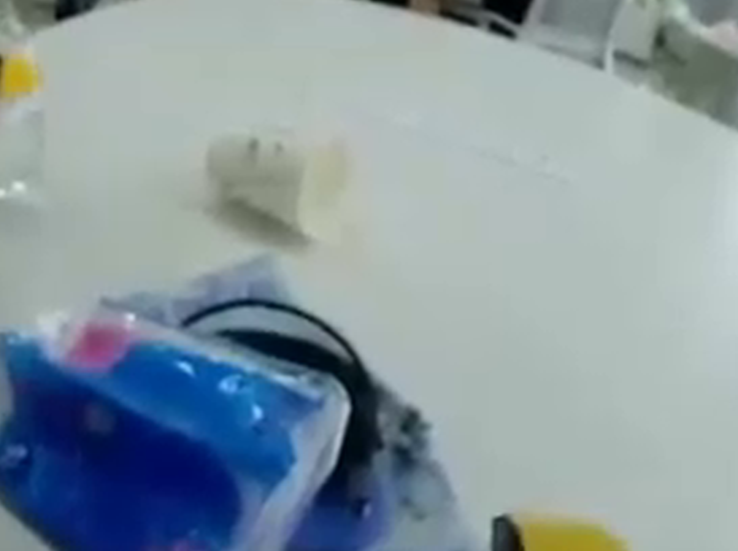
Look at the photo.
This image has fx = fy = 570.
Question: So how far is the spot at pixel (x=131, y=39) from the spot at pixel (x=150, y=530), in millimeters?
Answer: Roughly 713 mm.

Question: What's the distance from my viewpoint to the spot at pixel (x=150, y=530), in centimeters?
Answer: Roughly 17.6 cm from the viewpoint.

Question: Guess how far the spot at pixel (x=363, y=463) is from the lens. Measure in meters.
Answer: It's 0.225 m away.

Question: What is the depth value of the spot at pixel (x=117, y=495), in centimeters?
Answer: Roughly 18.5 cm.

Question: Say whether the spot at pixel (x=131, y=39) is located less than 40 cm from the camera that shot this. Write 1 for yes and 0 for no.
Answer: 0

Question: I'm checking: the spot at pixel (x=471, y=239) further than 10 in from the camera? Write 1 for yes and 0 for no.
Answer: 1

